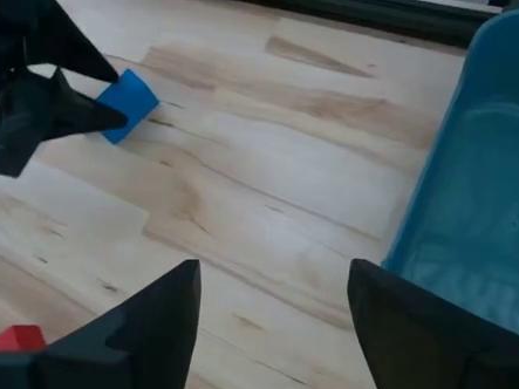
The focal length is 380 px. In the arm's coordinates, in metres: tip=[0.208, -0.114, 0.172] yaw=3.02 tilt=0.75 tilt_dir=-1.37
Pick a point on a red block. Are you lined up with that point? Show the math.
Red block: at (21, 339)
Spot straight below the gripper: (327, 320)
Error right in the image: about -0.236 m
Error up in the image: about -0.014 m
Image right, in the arm's axes = (cos(yaw), sin(yaw)) = (cos(3.02), sin(3.02)) = (-0.993, 0.121)
Image up, in the arm's axes = (-sin(yaw), cos(yaw)) = (-0.121, -0.993)
Move = error right * image right + error up * image up = -0.236 * (-0.993, 0.121) + (-0.014) * (-0.121, -0.993) = (0.236, -0.015) m
Target = tip + move = (0.208, -0.114) + (0.236, -0.015) = (0.444, -0.129) m
Length of the move = sqrt(0.236^2 + (-0.015)^2) = 0.236 m
Lined up (within 0.02 m)? 0.236 >= 0.02, so no
